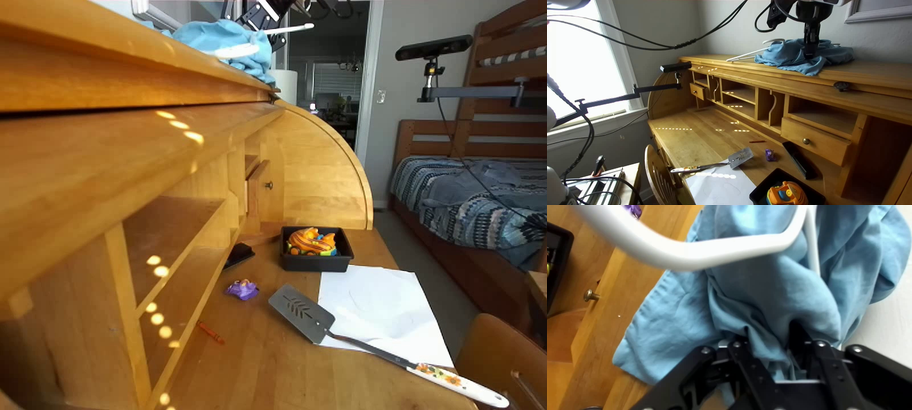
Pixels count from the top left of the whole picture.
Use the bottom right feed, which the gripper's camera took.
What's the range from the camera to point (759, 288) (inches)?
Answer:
4.4
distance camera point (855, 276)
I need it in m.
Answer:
0.147
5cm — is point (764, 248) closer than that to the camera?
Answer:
no
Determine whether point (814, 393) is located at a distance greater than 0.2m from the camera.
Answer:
no
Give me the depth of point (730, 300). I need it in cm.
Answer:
12.4
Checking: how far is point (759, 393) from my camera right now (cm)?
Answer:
7.9
